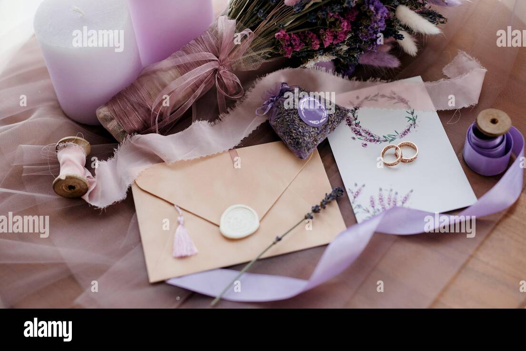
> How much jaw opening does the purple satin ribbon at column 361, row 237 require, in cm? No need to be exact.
2 centimeters
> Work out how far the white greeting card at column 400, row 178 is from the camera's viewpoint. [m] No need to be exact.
0.79 meters
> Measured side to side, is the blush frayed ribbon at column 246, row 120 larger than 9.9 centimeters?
no
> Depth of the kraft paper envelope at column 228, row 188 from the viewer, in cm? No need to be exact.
78 centimeters
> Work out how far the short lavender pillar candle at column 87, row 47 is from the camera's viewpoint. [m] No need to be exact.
0.75 meters
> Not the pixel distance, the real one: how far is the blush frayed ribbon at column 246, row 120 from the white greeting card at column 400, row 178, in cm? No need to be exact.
16 centimeters
